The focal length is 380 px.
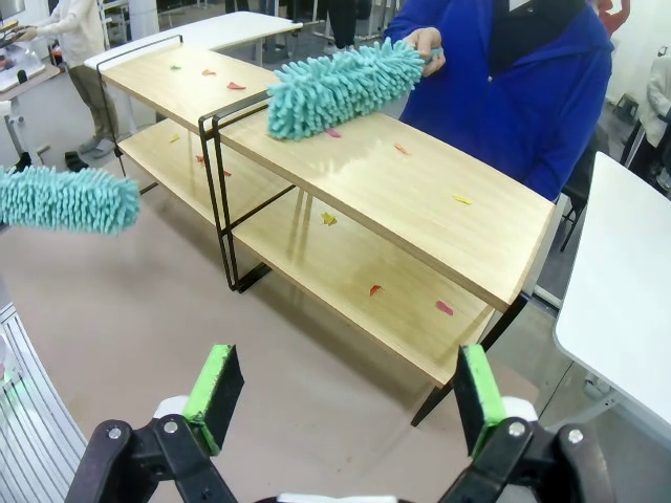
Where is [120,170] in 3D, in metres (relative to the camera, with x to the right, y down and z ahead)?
(-0.601, -0.246, 0.915)

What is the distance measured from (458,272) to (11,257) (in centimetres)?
97.6

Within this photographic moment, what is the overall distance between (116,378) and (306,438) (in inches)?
13.38

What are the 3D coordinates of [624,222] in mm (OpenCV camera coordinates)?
(947, -119, 991)

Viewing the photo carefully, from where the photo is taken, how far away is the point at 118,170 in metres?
0.91

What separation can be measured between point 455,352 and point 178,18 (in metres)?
4.79

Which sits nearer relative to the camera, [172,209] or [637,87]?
[172,209]

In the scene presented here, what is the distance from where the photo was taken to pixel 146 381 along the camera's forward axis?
1.841 ft

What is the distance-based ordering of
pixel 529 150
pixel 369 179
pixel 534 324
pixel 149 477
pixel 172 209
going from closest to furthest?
pixel 149 477
pixel 369 179
pixel 529 150
pixel 172 209
pixel 534 324

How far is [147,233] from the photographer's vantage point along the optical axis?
775 mm

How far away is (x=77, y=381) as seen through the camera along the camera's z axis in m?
0.54

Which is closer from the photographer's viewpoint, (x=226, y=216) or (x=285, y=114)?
(x=285, y=114)

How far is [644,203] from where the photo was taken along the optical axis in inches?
43.21

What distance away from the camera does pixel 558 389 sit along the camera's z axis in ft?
4.54

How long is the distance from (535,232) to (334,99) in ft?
0.94

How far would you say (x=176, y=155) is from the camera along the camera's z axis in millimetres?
704

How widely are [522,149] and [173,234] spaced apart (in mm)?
746

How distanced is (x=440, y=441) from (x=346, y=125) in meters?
0.50

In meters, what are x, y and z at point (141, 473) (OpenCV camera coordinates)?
(-0.054, 0.059, 0.083)

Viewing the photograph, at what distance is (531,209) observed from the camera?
0.41 m

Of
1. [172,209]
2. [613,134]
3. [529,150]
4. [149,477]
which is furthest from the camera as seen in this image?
[613,134]

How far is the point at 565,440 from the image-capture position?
3.06 inches
